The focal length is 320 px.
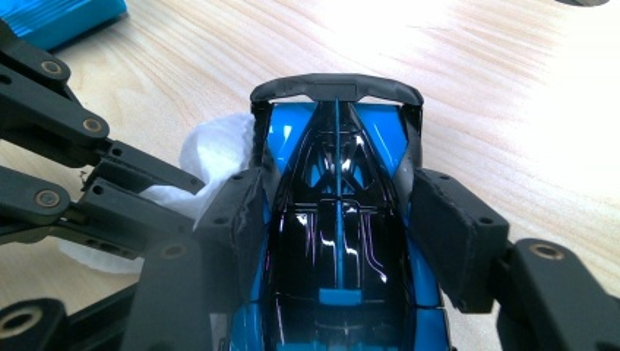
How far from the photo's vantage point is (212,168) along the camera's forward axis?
0.338 feet

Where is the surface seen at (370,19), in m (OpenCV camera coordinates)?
(0.040, -0.101, 0.206)

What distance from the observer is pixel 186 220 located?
0.303 feet

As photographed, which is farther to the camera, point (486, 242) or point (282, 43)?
point (282, 43)

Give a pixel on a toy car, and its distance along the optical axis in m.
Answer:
(339, 242), 0.081 m

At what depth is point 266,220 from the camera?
0.09 m

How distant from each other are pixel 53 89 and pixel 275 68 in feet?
0.36

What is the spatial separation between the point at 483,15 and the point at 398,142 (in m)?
0.16

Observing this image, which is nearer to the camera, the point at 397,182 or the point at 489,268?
the point at 489,268

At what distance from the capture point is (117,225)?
0.10 m

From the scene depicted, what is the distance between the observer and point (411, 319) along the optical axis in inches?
3.05

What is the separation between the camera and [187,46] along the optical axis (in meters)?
0.20

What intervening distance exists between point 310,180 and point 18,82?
8.9 centimetres

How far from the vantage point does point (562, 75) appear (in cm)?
17.5

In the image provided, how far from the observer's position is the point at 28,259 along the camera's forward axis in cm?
12.8

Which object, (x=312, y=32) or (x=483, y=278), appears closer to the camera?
(x=483, y=278)

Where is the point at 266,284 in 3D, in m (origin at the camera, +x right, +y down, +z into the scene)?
(-0.011, 0.029, 0.083)

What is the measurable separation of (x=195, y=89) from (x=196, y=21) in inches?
2.57
